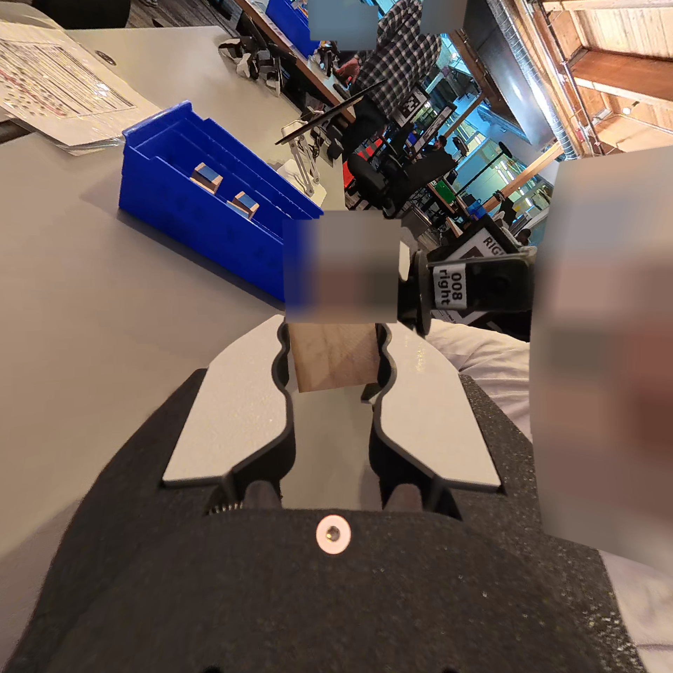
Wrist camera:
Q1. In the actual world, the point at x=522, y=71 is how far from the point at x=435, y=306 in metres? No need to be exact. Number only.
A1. 6.8

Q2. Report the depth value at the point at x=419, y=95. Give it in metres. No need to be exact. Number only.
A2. 2.3

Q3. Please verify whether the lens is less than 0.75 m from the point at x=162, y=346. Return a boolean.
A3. True

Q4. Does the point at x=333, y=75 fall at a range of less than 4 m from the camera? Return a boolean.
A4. True

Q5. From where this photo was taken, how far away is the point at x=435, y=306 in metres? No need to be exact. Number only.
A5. 0.3

